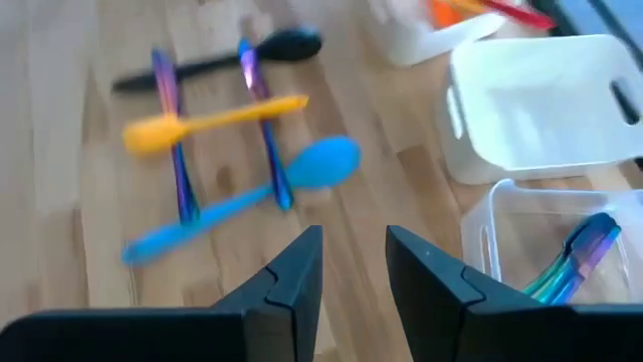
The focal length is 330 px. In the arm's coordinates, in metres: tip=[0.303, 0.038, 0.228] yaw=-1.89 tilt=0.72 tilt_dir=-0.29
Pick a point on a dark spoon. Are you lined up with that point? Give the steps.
Dark spoon: pixel (286, 45)
Spot straight below the gripper: (343, 281)
Error right in the picture ≈ -0.069 m
Error up in the picture ≈ 0.287 m
Picture right, in the arm's axes = (cos(yaw), sin(yaw)) = (cos(-1.89), sin(-1.89)) = (-0.314, -0.949)
Picture up, in the arm's axes = (-sin(yaw), cos(yaw)) = (0.949, -0.314)
Move = error right * picture right + error up * picture up = -0.069 * (-0.314, -0.949) + 0.287 * (0.949, -0.314) = (0.294, -0.025) m
Target = tip + move = (0.303, 0.038) + (0.294, -0.025) = (0.597, 0.013) m
Length of the move = sqrt(0.294^2 + (-0.025)^2) = 0.295 m
Lined up (within 0.02 m)? 0.295 >= 0.02, so no
